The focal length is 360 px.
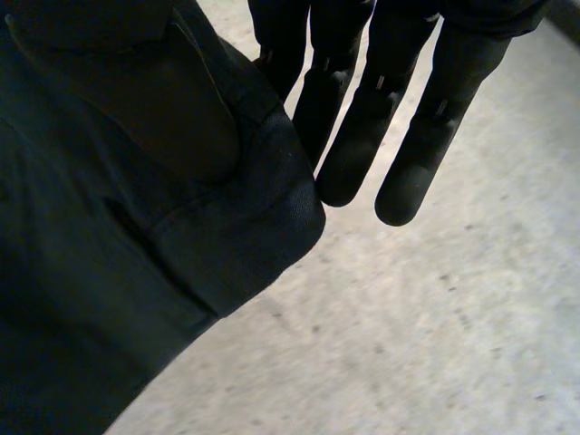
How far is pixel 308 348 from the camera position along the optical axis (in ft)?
1.763

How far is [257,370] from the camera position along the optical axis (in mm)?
508

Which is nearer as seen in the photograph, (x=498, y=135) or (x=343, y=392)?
(x=343, y=392)

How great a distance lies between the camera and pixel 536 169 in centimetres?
81.4

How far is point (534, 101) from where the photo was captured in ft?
2.979

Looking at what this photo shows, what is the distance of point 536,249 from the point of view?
0.723 meters

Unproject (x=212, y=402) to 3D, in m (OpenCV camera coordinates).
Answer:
(-0.100, 0.254, 0.479)

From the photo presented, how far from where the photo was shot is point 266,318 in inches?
21.21

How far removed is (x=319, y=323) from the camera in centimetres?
55.5

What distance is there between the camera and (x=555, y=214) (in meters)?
0.776

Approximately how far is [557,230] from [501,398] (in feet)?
1.289

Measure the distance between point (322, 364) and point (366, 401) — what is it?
0.085 m

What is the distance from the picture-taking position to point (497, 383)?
591 mm

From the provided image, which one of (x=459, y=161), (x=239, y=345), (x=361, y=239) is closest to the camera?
(x=239, y=345)

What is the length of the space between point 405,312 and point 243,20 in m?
0.671

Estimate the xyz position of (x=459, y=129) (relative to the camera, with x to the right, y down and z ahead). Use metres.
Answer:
(0.392, -0.194, 0.805)

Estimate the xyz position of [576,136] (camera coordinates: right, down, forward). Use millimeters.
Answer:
(735, -199, 897)

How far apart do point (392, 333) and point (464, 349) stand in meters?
0.135

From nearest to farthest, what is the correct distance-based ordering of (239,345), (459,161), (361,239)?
(239,345) → (361,239) → (459,161)

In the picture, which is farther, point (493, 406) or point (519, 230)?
point (519, 230)

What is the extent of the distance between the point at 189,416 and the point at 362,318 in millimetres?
289

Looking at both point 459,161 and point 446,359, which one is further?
point 459,161

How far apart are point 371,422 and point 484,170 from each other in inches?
22.19
